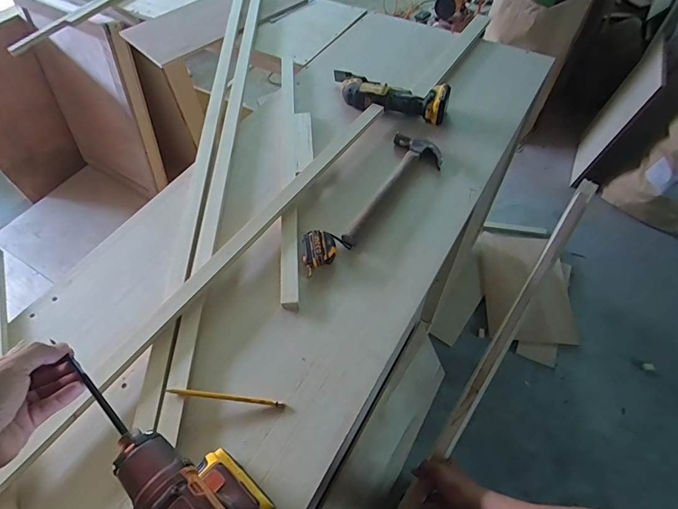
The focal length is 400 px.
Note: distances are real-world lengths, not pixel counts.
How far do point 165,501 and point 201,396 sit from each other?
26.8 cm

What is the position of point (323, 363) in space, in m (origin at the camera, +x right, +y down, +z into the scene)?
(-0.025, 0.177, 0.642)

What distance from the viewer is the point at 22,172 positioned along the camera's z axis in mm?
1899

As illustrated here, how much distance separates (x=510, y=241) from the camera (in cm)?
184.4

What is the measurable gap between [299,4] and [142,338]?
3.759 feet

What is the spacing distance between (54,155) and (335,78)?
1.68 metres

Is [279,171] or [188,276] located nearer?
[188,276]

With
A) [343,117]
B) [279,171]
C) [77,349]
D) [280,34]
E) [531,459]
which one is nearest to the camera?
[77,349]

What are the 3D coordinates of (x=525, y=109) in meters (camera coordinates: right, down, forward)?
(0.489, -0.379, 1.039)

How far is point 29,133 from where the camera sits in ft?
5.99

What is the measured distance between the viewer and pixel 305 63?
1100mm

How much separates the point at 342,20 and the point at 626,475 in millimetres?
1741

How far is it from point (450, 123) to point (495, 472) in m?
1.13

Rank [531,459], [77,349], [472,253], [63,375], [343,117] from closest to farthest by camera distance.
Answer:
1. [63,375]
2. [77,349]
3. [343,117]
4. [531,459]
5. [472,253]

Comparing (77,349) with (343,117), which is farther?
(343,117)

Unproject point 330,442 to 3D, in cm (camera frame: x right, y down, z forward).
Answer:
(-1.3, 27.2, 57.1)

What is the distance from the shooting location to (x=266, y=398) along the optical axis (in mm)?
599

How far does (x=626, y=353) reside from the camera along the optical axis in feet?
4.98

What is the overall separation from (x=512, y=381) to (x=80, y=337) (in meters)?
1.40

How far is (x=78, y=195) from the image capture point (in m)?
2.00

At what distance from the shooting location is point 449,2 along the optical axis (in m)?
2.04

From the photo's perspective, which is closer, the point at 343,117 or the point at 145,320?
the point at 145,320

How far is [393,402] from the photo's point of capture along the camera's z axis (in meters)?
1.23
